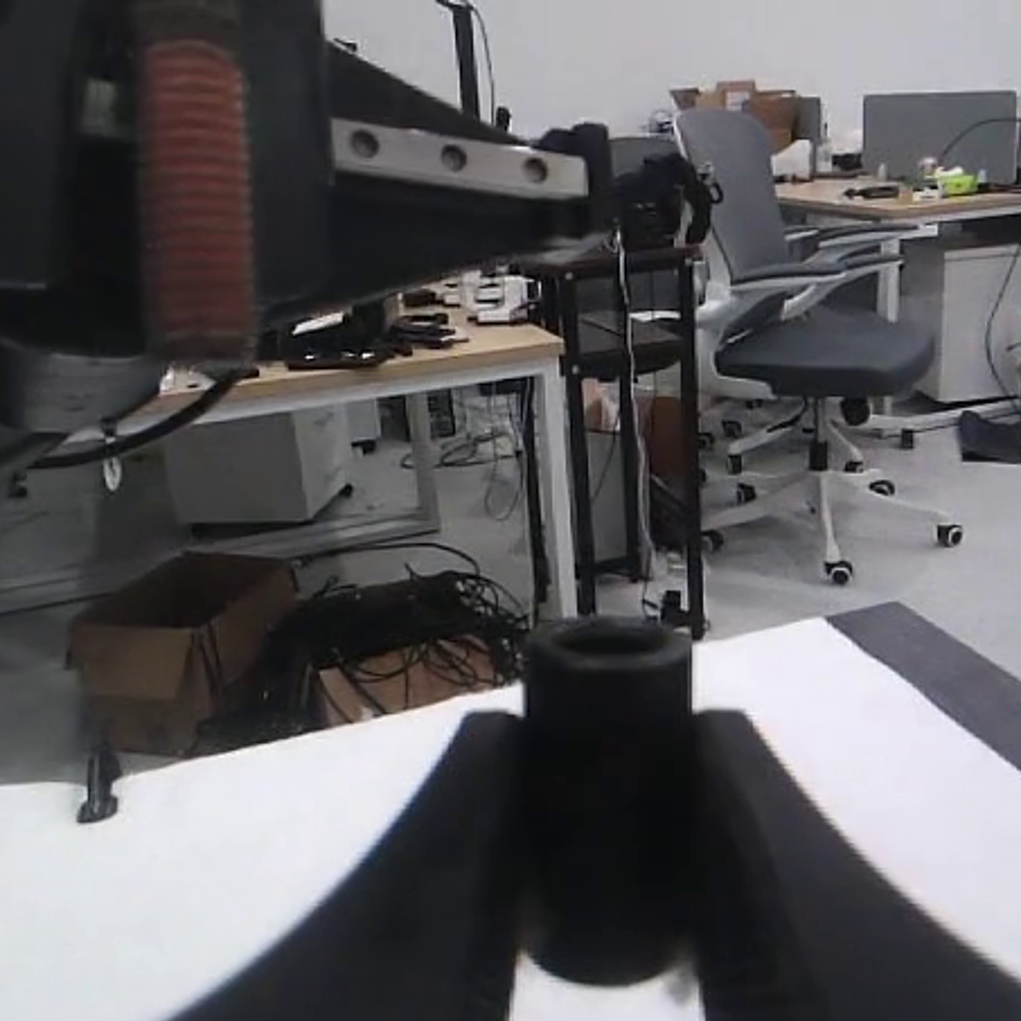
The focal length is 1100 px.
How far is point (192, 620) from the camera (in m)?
2.19
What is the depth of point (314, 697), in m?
2.02
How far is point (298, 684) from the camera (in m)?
2.06
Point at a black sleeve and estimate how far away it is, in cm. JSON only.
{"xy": [607, 787], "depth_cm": 10.6}
